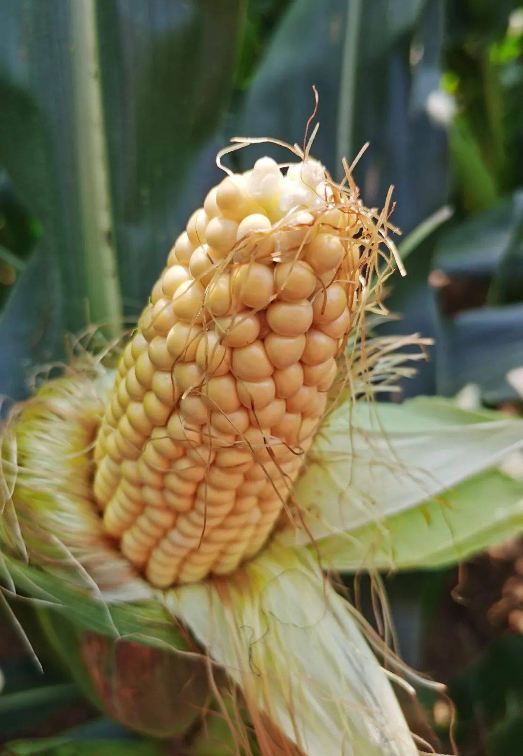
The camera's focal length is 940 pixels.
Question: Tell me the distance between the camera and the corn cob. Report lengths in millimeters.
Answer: about 258 mm

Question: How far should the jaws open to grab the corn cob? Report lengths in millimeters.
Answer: about 57 mm

